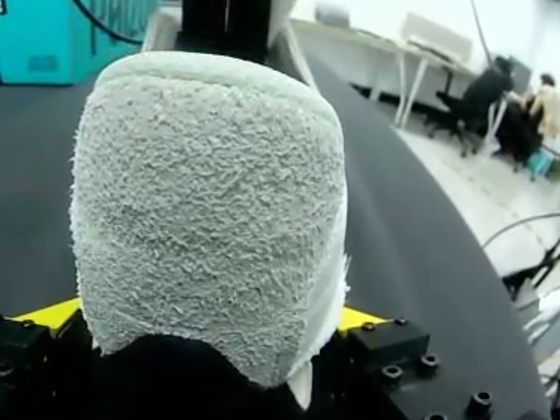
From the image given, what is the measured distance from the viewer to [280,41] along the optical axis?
0.483 ft

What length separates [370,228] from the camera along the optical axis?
220 millimetres

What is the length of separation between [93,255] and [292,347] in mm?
51

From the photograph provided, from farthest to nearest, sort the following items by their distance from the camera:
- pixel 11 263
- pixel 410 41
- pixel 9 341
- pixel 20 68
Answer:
1. pixel 410 41
2. pixel 20 68
3. pixel 11 263
4. pixel 9 341

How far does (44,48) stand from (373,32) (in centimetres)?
310.7

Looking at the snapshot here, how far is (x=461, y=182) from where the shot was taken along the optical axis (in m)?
2.281

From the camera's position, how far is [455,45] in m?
2.996

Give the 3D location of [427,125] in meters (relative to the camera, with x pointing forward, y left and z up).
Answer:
(3.098, -1.637, 0.853)

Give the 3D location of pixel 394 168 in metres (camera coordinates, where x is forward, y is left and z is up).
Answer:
(0.308, -0.118, 0.039)

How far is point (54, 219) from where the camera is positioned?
5.92 inches

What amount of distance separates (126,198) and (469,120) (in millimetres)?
3467

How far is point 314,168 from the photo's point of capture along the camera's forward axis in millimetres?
64

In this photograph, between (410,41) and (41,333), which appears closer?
(41,333)

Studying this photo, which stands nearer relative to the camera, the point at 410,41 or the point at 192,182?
the point at 192,182

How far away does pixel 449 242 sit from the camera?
9.18 inches

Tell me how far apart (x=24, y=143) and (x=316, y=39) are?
10.364ft

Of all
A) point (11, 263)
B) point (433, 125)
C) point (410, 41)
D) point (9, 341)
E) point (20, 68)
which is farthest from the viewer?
point (433, 125)

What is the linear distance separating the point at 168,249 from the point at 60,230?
0.432ft

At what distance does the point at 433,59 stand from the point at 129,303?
10.781 feet

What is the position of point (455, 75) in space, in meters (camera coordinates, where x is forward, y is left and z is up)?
(2.887, -2.026, 1.367)

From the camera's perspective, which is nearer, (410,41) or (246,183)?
(246,183)

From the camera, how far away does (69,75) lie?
0.962 feet

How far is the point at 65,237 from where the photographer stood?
5.68 inches
